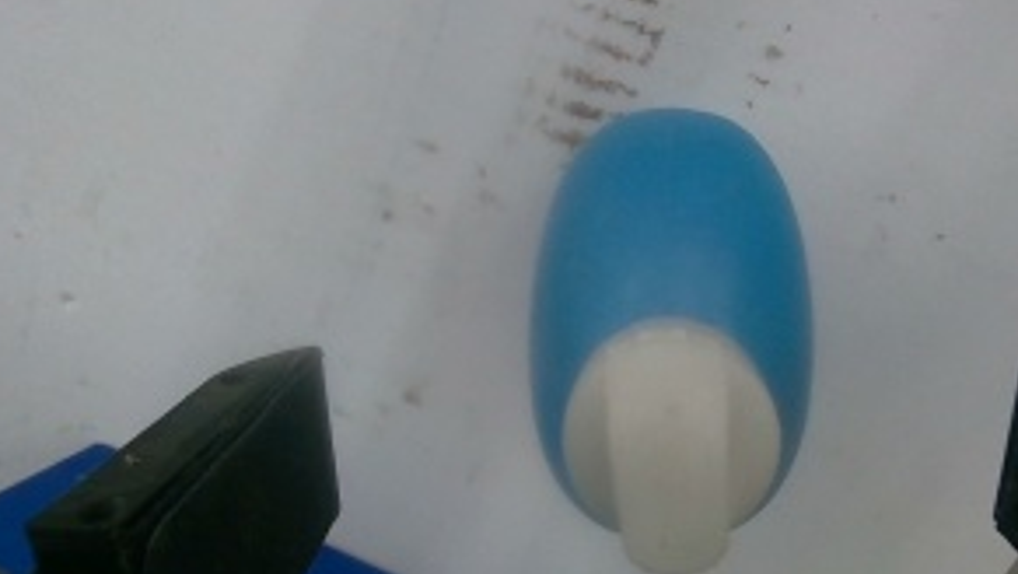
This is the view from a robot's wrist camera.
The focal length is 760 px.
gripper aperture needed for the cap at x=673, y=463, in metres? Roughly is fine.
~0.03 metres
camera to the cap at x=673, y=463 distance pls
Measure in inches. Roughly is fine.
~4 inches
